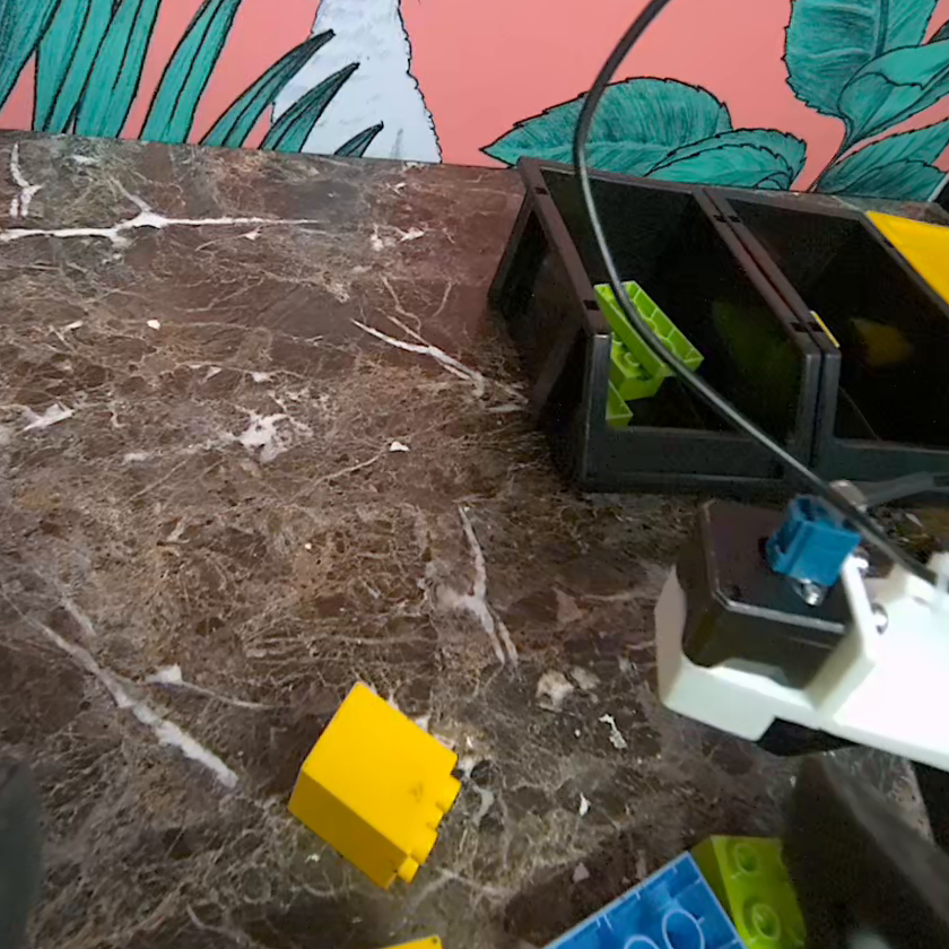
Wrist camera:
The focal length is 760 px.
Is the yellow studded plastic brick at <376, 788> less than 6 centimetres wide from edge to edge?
Yep

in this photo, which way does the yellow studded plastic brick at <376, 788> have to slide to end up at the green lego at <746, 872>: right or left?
Right

